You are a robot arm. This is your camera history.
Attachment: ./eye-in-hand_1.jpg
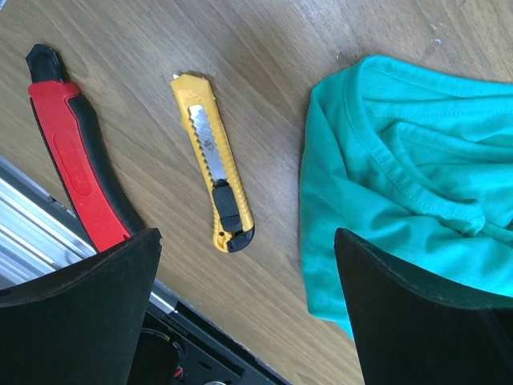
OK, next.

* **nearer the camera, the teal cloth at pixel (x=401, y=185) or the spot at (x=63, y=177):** teal cloth at pixel (x=401, y=185)
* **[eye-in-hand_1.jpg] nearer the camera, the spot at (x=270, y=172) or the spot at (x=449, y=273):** spot at (x=449, y=273)
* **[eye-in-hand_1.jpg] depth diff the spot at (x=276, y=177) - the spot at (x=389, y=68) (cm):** 4
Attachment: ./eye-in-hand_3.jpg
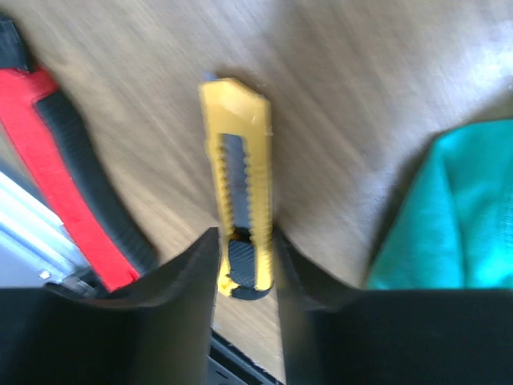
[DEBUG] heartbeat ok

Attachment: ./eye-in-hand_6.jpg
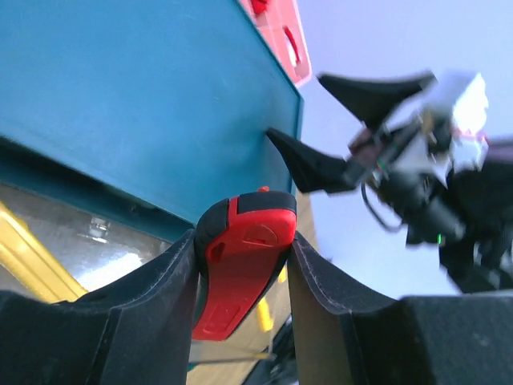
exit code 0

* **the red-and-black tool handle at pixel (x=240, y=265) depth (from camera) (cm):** 13
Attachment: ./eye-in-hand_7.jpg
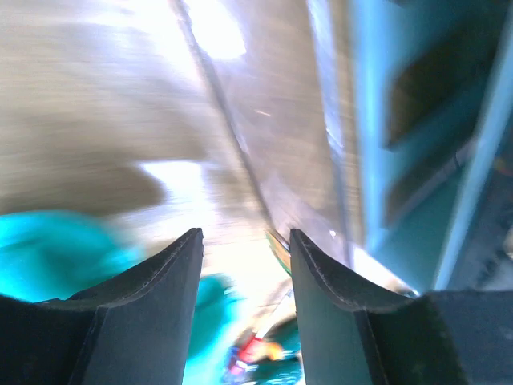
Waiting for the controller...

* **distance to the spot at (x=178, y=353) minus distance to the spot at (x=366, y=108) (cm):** -10
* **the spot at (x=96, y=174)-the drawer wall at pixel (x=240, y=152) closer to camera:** spot at (x=96, y=174)
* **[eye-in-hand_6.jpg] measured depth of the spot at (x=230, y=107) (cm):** 29
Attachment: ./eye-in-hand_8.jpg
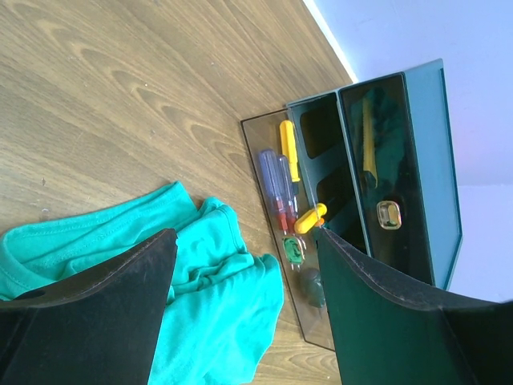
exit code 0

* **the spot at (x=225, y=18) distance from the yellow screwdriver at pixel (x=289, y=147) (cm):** 17
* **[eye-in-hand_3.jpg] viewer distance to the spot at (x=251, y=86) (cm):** 11
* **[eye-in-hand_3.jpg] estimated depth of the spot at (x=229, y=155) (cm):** 12
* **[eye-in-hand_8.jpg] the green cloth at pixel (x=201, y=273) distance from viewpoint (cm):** 30
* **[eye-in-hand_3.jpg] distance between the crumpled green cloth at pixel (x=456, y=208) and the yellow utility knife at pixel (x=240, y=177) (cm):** 7
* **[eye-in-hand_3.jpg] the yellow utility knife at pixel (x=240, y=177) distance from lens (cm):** 12
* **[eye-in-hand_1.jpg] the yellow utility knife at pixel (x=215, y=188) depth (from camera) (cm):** 21
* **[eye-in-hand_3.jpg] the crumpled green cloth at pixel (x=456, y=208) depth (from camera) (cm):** 10
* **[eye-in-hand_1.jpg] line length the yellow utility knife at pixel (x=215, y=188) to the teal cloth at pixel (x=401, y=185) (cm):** 12
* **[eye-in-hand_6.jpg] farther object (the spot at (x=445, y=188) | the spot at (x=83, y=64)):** spot at (x=445, y=188)
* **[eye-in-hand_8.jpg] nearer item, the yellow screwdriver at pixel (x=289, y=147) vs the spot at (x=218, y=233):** spot at (x=218, y=233)
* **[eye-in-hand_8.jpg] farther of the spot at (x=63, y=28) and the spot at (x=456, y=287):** spot at (x=456, y=287)
